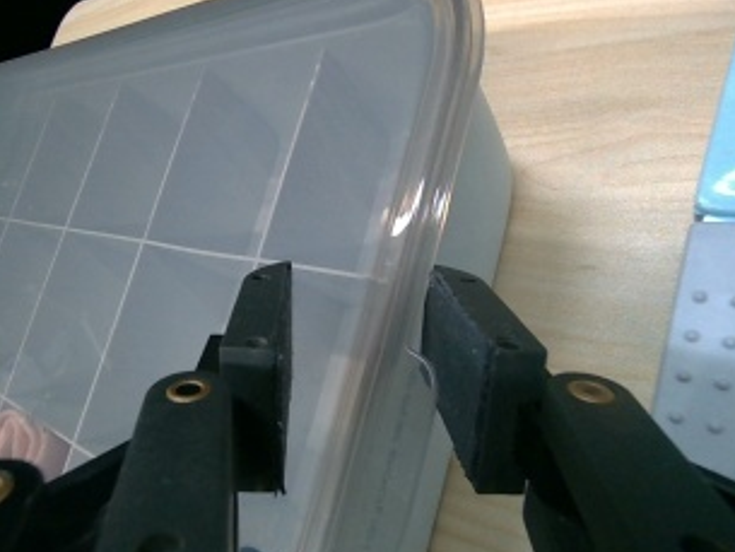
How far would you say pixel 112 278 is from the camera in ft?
0.647

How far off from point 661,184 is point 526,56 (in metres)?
0.072

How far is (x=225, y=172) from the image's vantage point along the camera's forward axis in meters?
0.181

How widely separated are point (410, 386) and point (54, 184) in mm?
209

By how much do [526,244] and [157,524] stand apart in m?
0.160

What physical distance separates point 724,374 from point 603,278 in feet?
0.314

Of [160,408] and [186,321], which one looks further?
[186,321]

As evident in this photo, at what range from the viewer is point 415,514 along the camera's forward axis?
15.0cm

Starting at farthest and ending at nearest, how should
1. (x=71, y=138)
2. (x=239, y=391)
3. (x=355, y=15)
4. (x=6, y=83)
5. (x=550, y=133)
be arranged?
(x=6, y=83) → (x=71, y=138) → (x=550, y=133) → (x=355, y=15) → (x=239, y=391)

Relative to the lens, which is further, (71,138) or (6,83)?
(6,83)

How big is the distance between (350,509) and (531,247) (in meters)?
0.110

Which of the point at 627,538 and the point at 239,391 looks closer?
the point at 627,538

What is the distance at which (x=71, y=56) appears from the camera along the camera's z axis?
256 mm

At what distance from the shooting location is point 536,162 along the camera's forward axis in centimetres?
19.2

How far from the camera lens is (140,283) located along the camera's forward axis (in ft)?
0.617

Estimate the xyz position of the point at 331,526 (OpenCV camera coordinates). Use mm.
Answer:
(-8, 51, 107)

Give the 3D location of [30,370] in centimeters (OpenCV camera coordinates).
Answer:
(-14.3, 4.0, 20.9)

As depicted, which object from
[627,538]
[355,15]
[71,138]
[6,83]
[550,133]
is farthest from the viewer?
[6,83]

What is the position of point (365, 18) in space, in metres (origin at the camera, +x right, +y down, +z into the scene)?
(-0.001, -0.080, 0.163)

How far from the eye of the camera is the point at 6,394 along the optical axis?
212 mm

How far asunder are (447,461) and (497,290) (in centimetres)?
5.9

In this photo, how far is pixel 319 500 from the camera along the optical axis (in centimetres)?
10.7

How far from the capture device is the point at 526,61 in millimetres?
205
